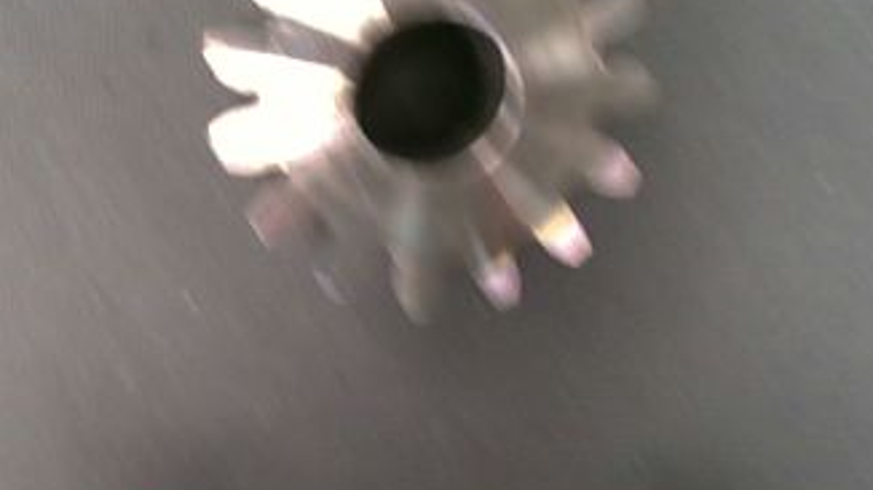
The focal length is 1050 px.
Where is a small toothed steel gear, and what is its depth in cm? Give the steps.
Pixel: (432, 76)
Endpoints: (247, 94), (640, 69)
Size in pixels = sqrt((640 - 247)^2 + (94 - 69)^2) = 394 px
Physical size: about 4.4 cm
Depth = focal length * physical size / size in pixels = 1050 * 4.4 / 394 = 11.7 cm
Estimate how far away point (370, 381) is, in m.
0.13
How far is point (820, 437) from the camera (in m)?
0.14
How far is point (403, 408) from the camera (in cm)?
13.0
